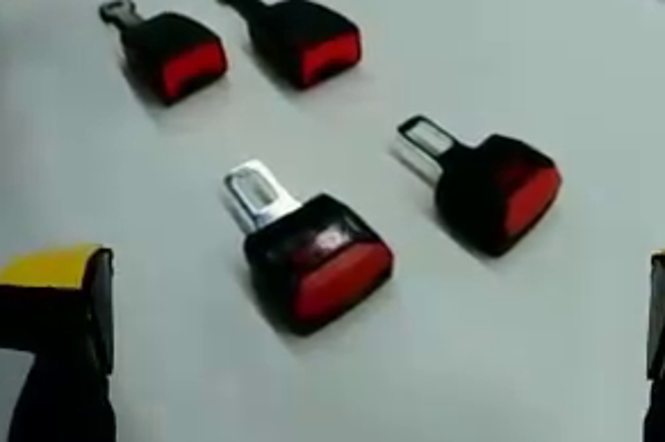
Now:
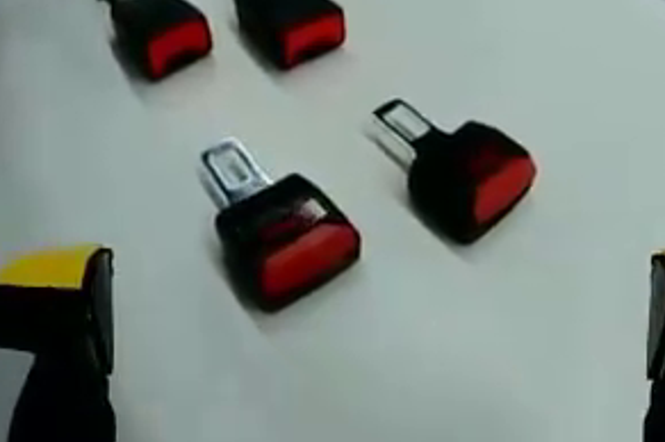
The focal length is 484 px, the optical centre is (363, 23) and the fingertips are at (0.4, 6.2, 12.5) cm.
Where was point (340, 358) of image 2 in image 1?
[368, 377]
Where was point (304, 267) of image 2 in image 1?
[337, 289]
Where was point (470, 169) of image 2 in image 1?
[497, 182]
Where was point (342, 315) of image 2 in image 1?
[375, 334]
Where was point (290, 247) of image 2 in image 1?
[323, 269]
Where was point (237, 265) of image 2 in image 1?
[269, 290]
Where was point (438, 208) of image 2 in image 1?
[467, 222]
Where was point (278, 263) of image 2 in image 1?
[312, 286]
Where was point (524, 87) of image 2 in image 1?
[540, 98]
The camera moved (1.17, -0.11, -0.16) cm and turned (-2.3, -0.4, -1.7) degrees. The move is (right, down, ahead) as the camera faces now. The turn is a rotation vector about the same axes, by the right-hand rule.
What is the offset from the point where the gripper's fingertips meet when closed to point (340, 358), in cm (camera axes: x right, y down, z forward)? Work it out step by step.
In image 1: (368, 377)
Lens distortion: too large to triangulate
Depth ≈ 16.2 cm
Right of the camera ≈ -1.0 cm
Down from the camera ≈ 13.6 cm
From the fingertips = (right, down, depth) - fingertips = (-1.0, 13.6, 16.2) - (0.4, 6.2, 12.5) = (-1.4, 7.4, 3.7) cm
Would the fingertips close on that exact spot? no
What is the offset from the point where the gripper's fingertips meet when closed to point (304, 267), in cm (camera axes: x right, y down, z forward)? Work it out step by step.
In image 1: (337, 289)
Lens distortion: too large to triangulate
Depth ≈ 17.6 cm
Right of the camera ≈ -2.4 cm
Down from the camera ≈ 9.8 cm
From the fingertips = (right, down, depth) - fingertips = (-2.4, 9.8, 17.6) - (0.4, 6.2, 12.5) = (-2.8, 3.6, 5.1) cm
Would the fingertips close on that exact spot? no
